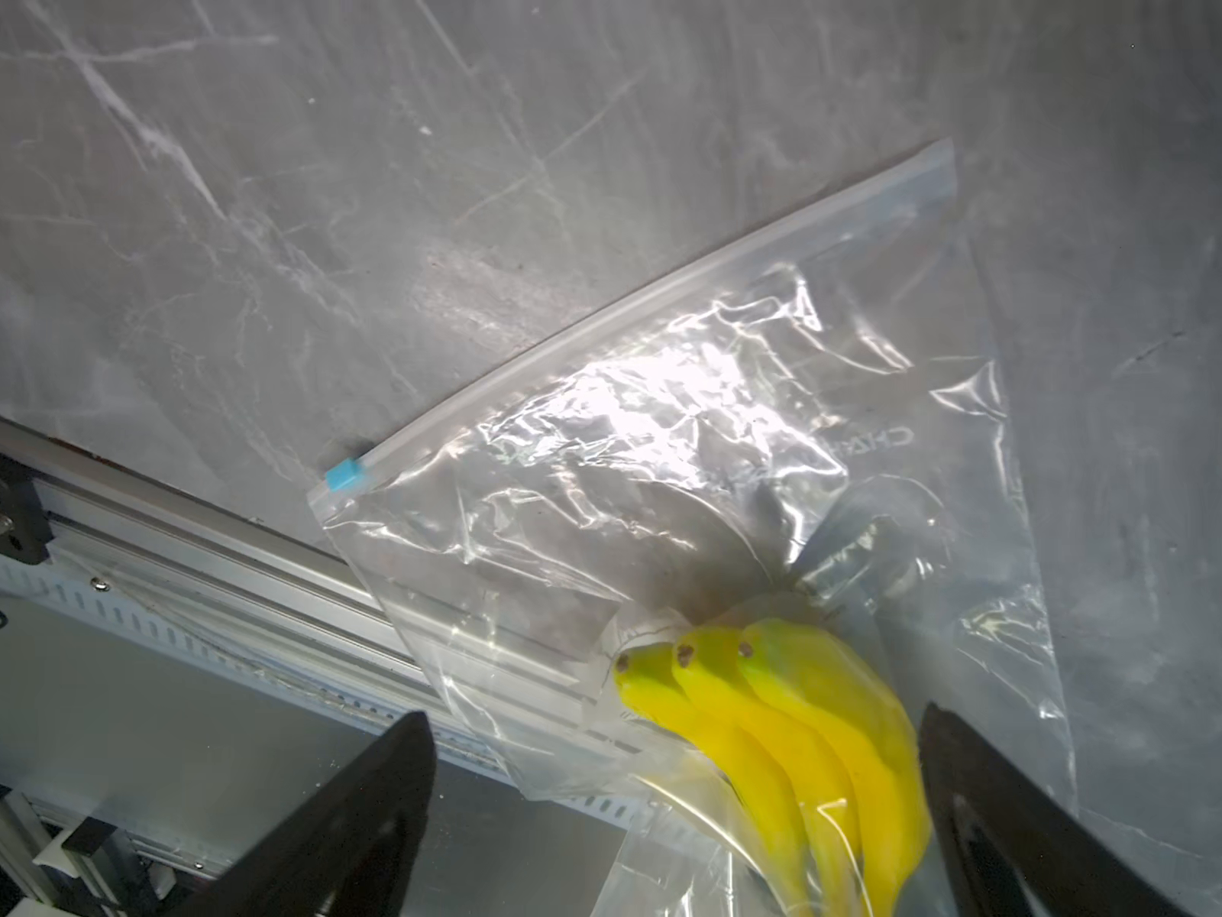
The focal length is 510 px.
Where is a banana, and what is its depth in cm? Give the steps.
Pixel: (809, 676)
Edges: (785, 621), (917, 866)
Apparent size = √((917 - 785)² + (866 - 621)²) = 278 px
True size ≈ 10.7 cm
Distance = focal length · true size / apparent size = 510 · 10.7 / 278 = 19.6 cm
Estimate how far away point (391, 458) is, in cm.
22.0
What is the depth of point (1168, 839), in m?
0.276
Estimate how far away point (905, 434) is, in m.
0.182
